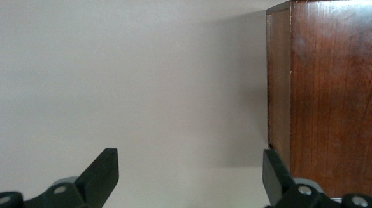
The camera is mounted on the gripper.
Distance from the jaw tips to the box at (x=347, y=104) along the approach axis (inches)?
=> about 9.2 in
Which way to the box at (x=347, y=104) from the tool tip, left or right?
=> right
